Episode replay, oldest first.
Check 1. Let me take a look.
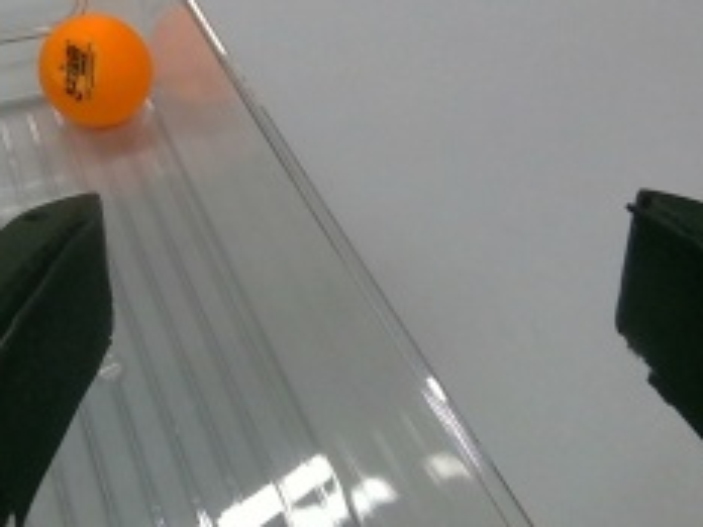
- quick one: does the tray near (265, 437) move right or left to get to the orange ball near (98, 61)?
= left
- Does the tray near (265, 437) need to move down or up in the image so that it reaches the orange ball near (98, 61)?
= up
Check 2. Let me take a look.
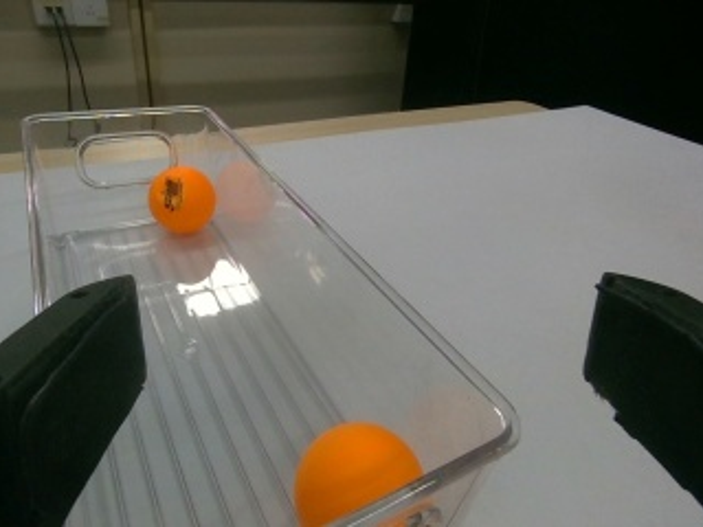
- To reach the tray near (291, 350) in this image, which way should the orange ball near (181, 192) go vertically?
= down
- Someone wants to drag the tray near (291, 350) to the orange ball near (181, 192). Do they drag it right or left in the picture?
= left
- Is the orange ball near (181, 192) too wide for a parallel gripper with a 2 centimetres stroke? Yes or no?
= Yes.
